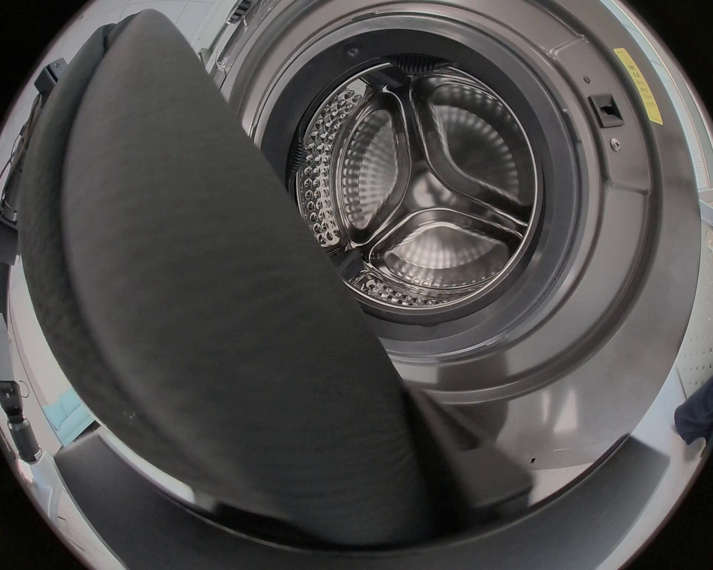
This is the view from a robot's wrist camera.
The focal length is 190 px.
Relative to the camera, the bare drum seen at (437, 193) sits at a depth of thirty-six centimetres.
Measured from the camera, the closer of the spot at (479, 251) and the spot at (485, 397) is the spot at (485, 397).
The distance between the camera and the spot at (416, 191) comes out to thirty-seven centimetres.
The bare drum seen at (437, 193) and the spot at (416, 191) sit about four centimetres from each other.
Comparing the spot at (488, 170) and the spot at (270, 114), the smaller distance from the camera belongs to the spot at (270, 114).
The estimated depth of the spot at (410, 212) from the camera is forty-one centimetres.
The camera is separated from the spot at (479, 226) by thirty-four centimetres.
